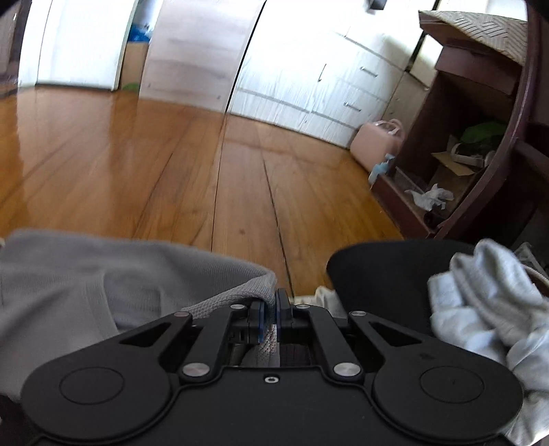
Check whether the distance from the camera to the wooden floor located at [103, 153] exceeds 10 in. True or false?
true

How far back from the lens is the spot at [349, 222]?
24.0 in

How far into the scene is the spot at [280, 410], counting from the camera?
1.8 in

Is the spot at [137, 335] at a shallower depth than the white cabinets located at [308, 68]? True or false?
true

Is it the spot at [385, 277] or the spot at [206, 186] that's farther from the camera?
the spot at [206, 186]

